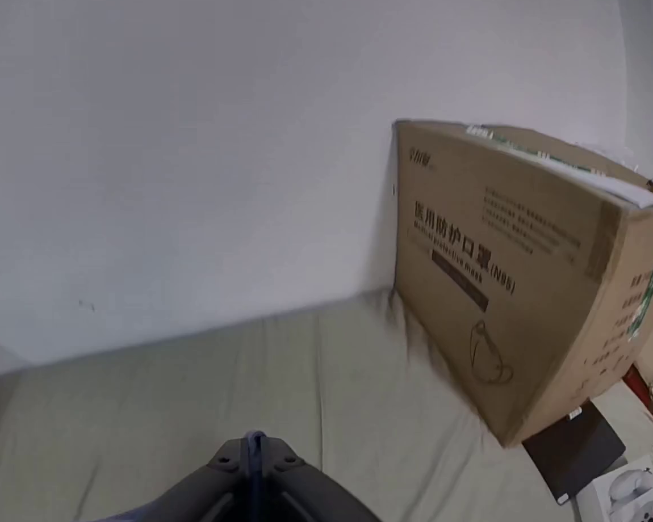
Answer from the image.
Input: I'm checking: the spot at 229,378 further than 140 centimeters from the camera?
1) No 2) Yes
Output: 1)
